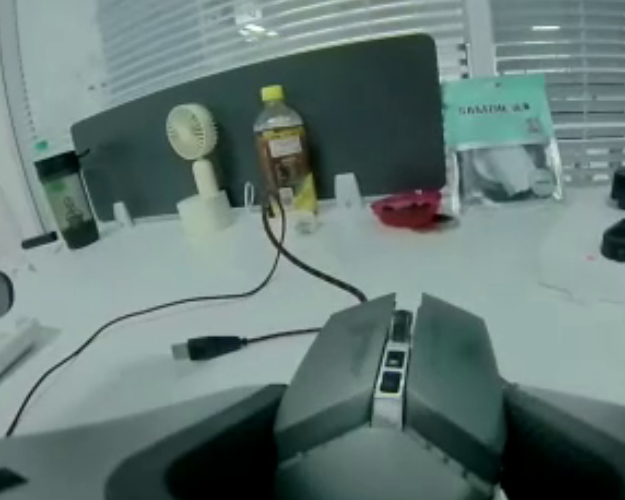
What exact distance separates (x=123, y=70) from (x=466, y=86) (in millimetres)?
731

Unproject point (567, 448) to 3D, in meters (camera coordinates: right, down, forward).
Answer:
(0.058, 0.050, 0.058)

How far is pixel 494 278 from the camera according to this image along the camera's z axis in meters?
0.264

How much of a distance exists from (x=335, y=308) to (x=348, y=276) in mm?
58

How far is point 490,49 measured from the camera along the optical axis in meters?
0.385

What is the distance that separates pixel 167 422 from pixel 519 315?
0.232 meters

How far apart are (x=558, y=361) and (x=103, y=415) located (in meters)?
0.312

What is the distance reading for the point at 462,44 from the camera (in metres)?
0.421

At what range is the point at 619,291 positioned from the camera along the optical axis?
0.181 metres

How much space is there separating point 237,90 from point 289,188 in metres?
0.196

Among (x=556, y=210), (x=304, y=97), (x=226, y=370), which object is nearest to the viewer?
(x=226, y=370)

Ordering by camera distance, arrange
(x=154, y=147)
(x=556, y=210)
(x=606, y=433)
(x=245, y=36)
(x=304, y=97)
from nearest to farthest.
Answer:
(x=606, y=433) < (x=556, y=210) < (x=304, y=97) < (x=245, y=36) < (x=154, y=147)

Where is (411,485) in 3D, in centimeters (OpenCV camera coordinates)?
(2.4, 6.5, 7.7)

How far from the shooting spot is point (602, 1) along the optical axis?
0.300 m

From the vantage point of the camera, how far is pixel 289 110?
466mm

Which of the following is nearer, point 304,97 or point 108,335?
point 108,335

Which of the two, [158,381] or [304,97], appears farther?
[304,97]

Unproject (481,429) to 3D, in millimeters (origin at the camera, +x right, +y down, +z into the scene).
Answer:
(44, 51, 78)

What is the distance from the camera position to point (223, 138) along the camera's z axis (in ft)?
1.852

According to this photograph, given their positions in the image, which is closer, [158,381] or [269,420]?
[269,420]

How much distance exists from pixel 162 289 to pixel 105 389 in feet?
0.542

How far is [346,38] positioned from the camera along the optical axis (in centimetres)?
48.6

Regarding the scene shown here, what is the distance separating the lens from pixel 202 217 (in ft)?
1.818
